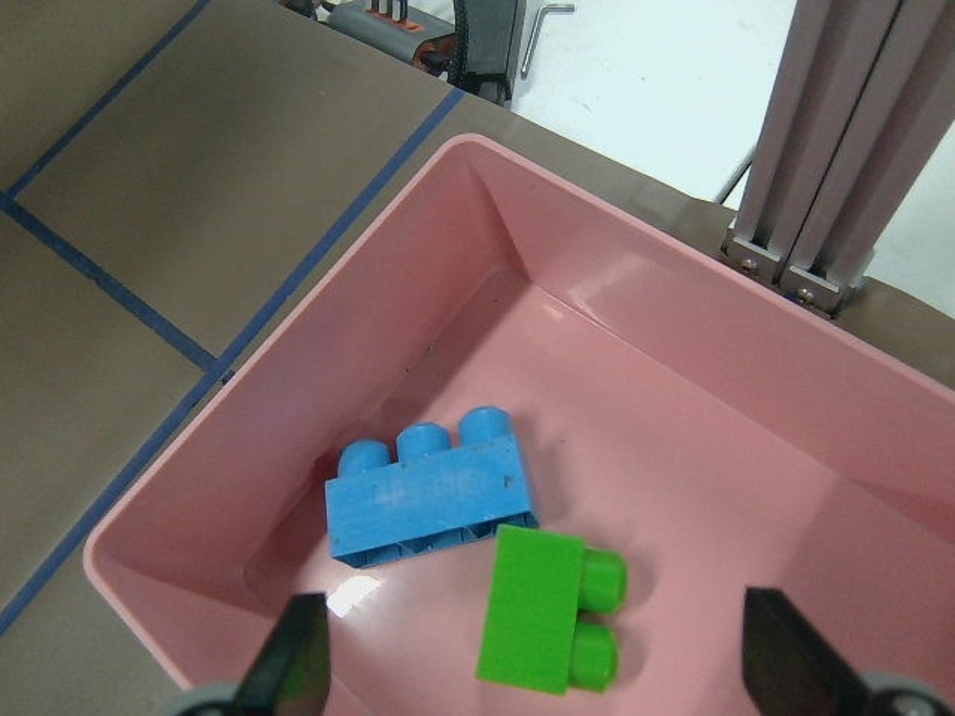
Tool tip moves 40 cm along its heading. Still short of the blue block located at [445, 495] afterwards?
No
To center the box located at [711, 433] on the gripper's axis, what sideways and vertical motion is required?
Right: 10.1 cm and up: 0.0 cm
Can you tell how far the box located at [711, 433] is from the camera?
~34.2 cm
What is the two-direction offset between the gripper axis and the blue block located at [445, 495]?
Left: 2.8 cm and down: 2.3 cm
